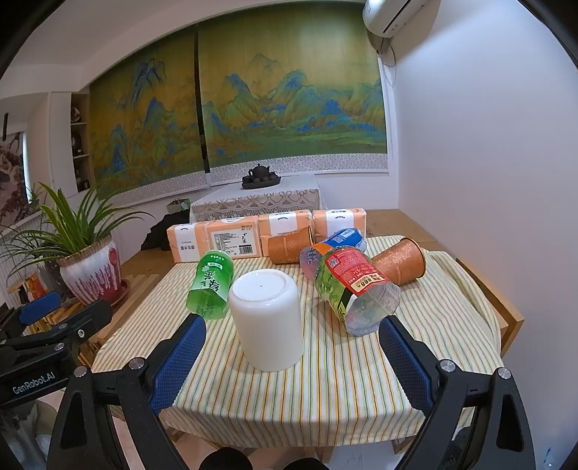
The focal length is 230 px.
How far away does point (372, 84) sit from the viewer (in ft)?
4.798

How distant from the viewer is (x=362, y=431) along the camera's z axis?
162mm

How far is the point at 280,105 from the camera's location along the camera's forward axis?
1600 millimetres

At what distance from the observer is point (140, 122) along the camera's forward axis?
64.36 inches

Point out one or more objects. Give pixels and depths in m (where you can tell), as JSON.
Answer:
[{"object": "red-labelled bottle", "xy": [352, 288], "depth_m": 0.240}, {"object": "blue-labelled bottle", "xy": [331, 244]}]

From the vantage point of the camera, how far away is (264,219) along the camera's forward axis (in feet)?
1.554

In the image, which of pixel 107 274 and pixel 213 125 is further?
pixel 213 125

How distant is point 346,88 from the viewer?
1.503m

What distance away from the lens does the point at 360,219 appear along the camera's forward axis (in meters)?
0.456

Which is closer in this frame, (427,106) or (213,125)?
(427,106)

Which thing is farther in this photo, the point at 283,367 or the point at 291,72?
the point at 291,72

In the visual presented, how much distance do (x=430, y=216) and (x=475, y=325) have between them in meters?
1.274

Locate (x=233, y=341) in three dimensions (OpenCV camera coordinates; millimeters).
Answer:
(-74, 139, 270)

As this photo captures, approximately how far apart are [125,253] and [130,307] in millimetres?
2349

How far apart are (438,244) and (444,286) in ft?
3.463

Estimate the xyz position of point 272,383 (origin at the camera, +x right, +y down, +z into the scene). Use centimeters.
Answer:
(-1.8, 15.8, 20.6)

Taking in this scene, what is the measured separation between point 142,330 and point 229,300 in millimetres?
215

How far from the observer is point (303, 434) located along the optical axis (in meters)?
0.166
